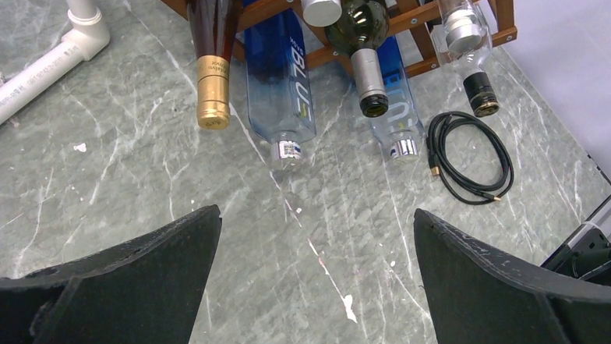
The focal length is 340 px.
the rack seen at (507, 13) forward offset from the jaw tips along the tool axis: 351 millimeters
the dark green wine bottle seen at (361, 26) horizontal offset from tool tip: right: 37 millimeters
the dark green wine bottle seen at (361, 26) depth (from camera): 355 millimeters
